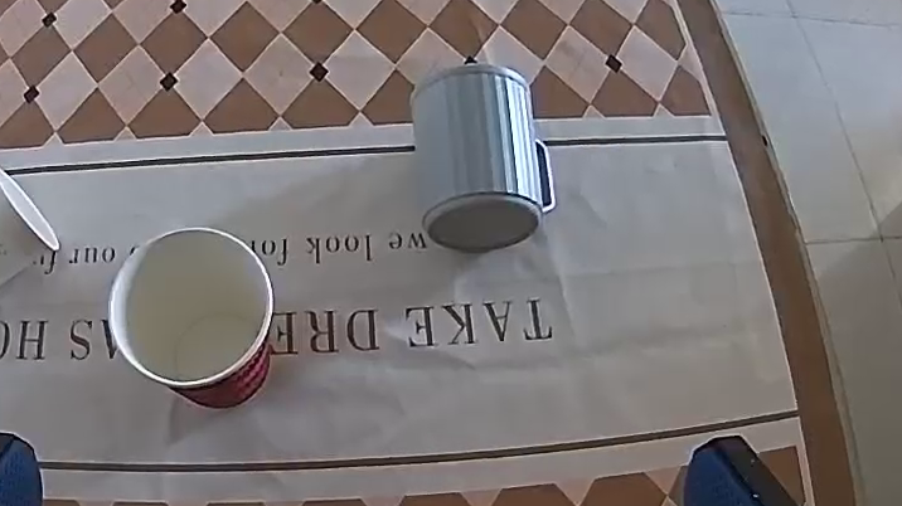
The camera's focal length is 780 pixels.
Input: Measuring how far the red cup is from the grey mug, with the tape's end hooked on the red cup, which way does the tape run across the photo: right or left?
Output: Right
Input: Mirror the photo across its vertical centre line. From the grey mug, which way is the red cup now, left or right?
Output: Right
